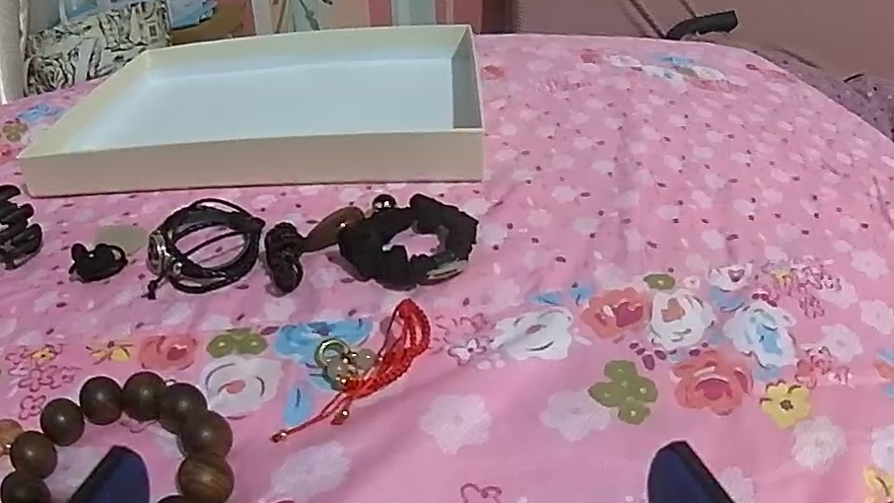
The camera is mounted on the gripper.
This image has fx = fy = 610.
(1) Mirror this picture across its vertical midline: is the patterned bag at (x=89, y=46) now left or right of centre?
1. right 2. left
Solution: 1.
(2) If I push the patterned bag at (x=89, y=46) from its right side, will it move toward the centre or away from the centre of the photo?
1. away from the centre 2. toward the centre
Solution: 1.
